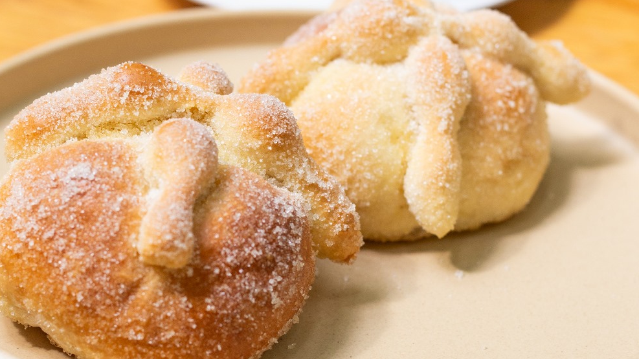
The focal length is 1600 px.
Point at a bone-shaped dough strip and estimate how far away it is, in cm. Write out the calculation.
Position in the image: (435, 134)
Opposite edges: (433, 233), (439, 37)
Apparent size = √((439 − 433)² + (233 − 37)²) = 196 px
Physical size ≈ 4.9 cm
Depth = focal length × physical size ÷ apparent size = 1600 × 4.9 ÷ 196 = 40.0 cm
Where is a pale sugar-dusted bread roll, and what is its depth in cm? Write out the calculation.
Position in the image: (423, 107)
Opposite edges: (265, 58), (548, 148)
Apparent size = √((548 − 265)² + (148 − 58)²) = 297 px
Physical size ≈ 7.7 cm
Depth = focal length × physical size ÷ apparent size = 1600 × 7.7 ÷ 297 = 41.5 cm
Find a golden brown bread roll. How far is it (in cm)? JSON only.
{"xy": [160, 223], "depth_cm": 35.3}
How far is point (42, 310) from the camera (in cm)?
36.4
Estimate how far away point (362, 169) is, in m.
0.404
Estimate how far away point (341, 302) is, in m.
0.390
